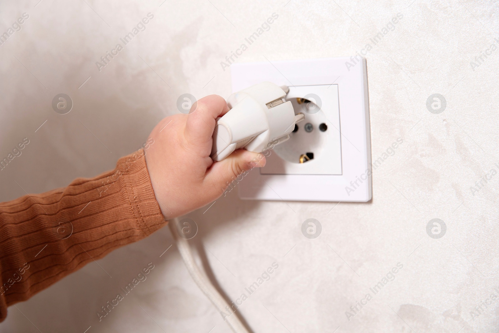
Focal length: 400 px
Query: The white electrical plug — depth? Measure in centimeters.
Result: It's roughly 20.2 cm from the lens.
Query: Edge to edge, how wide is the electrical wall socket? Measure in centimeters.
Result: About 8.2 cm across.
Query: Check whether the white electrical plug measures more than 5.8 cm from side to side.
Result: no
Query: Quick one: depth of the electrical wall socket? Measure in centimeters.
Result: That's 24.3 cm.
